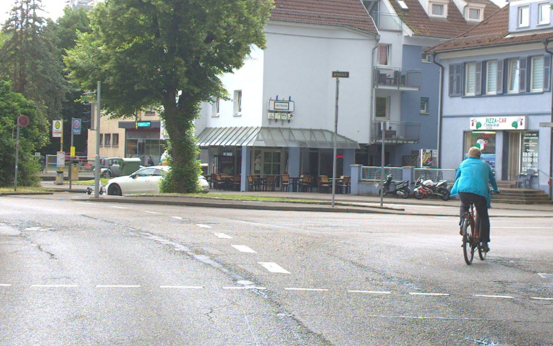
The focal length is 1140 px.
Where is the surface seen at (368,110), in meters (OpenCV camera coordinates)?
(4.92, -3.29, 60.77)

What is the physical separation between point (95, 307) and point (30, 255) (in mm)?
5841

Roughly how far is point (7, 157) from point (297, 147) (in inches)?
847

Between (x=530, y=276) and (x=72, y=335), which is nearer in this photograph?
(x=72, y=335)

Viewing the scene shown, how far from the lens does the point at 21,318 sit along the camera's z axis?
10.2 meters

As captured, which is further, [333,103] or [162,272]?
[333,103]

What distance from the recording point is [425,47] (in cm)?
6334

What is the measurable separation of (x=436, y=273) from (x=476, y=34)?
42771 millimetres

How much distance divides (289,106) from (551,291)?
45.3 m

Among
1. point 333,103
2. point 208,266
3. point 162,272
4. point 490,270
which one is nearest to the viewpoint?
point 162,272

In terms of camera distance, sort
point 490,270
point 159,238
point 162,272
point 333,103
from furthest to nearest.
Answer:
point 333,103 > point 159,238 > point 490,270 > point 162,272

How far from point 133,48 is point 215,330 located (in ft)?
93.7

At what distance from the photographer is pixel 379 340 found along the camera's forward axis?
9.50 metres

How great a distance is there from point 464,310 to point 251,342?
3.25 metres

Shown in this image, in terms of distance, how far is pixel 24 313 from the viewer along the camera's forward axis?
34.8ft

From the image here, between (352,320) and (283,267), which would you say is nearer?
(352,320)

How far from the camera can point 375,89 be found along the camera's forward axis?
199 ft

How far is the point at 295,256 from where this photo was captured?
688 inches

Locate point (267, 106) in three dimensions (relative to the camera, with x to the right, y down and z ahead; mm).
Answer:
(-447, -3417, 59219)

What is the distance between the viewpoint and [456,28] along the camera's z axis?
64083mm

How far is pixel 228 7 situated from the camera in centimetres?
3630

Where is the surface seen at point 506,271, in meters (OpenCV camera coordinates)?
(3.35, 1.43, 16.58)

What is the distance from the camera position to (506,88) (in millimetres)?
53376
